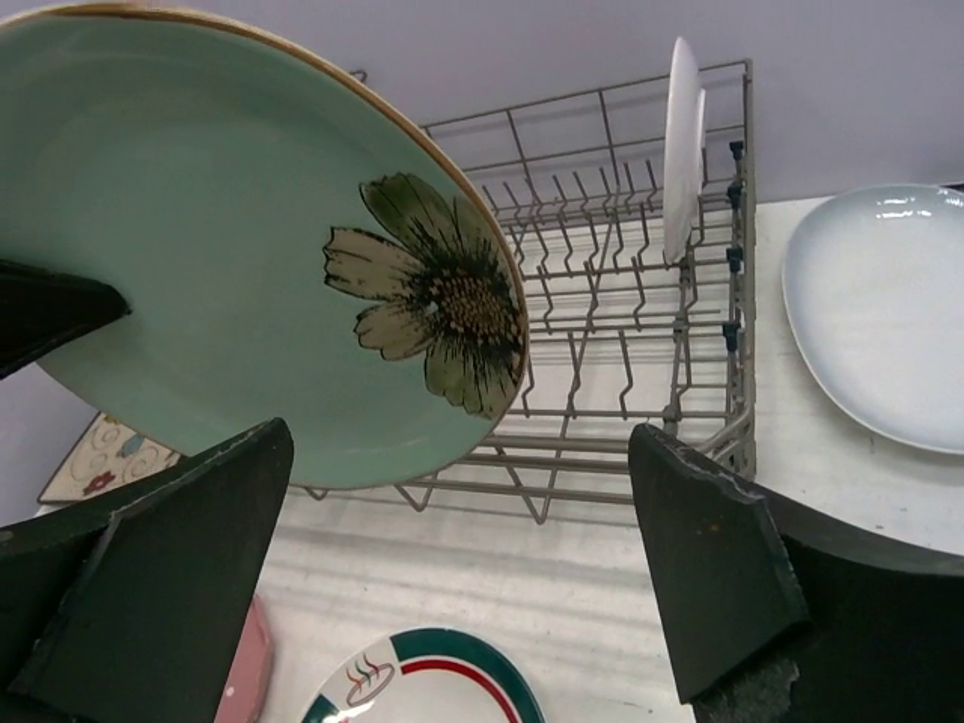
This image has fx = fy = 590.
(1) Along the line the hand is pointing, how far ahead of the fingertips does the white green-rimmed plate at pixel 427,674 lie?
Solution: 1.8 cm.
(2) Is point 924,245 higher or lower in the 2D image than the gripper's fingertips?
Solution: Higher.
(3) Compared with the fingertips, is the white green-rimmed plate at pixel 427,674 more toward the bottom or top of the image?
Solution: Bottom.
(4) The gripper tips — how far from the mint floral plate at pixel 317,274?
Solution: 9.1 cm.
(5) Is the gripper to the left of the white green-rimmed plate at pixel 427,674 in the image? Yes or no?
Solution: No.
